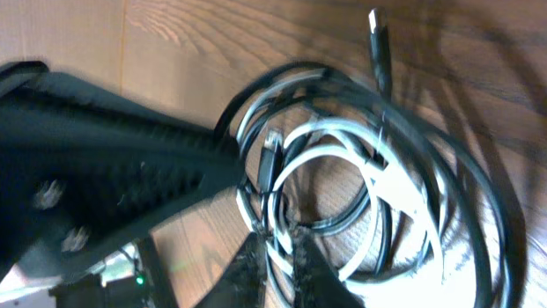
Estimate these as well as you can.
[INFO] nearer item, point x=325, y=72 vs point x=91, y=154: Point x=91, y=154.
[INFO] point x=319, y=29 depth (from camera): 18.3 centimeters.
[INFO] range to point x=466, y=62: 11.7 centimeters.
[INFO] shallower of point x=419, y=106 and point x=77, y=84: Point x=77, y=84.
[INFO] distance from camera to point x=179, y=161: 9.7 centimeters.
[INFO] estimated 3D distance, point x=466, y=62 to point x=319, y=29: 9.3 centimeters.
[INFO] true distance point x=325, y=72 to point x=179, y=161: 11.6 centimeters.
